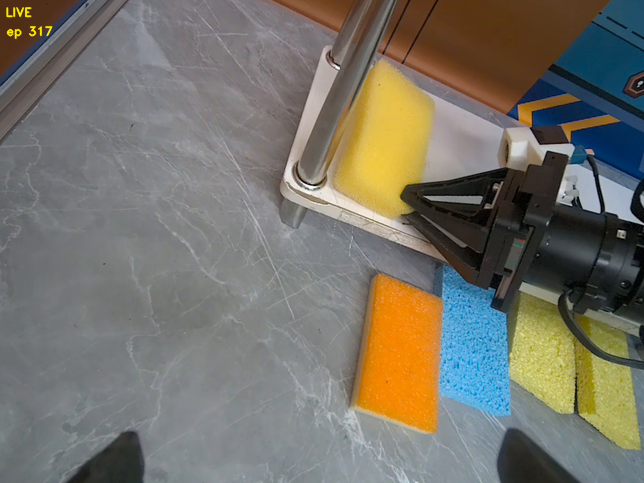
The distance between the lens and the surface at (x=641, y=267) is 21.6 centimeters.
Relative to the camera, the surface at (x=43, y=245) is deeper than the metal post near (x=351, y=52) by 6.8 centimeters.
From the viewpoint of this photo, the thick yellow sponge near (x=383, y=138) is 31.3 centimeters away.
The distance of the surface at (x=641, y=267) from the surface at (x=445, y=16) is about 45.2 centimeters.
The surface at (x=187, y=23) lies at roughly 44.4 centimeters from the camera.
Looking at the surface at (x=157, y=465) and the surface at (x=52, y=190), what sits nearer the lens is the surface at (x=157, y=465).
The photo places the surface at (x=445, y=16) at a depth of 53.3 centimeters.
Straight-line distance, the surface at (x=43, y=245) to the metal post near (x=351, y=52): 26.1 centimeters.
